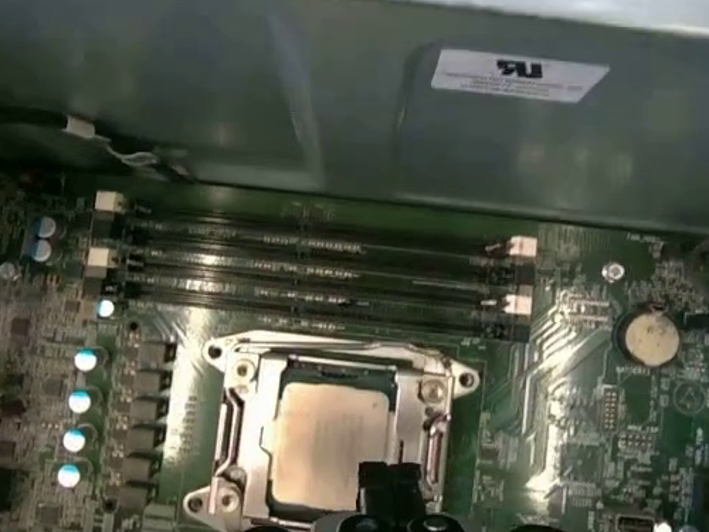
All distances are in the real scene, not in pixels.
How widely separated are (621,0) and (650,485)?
7.67 inches

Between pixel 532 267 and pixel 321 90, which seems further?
pixel 532 267

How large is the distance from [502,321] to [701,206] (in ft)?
0.24

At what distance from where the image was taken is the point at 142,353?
0.20m

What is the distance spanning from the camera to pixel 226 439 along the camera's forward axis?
20.2 cm

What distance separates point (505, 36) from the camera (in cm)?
9.2

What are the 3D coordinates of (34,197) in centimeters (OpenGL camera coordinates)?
(-12.3, 2.6, -21.4)

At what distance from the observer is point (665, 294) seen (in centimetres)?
21.3

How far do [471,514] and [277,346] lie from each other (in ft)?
0.31

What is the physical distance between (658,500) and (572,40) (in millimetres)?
185

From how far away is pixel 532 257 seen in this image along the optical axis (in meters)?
0.20

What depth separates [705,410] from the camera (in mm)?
209

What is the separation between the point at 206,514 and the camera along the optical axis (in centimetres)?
20.2

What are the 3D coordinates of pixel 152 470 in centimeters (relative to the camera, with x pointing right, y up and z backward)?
(-7.3, -7.4, -20.2)

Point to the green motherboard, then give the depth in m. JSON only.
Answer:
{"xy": [583, 395], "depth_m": 0.209}

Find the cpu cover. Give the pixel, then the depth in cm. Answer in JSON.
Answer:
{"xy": [345, 355], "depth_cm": 20.8}

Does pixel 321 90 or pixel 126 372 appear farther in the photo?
pixel 126 372

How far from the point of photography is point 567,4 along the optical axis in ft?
0.22
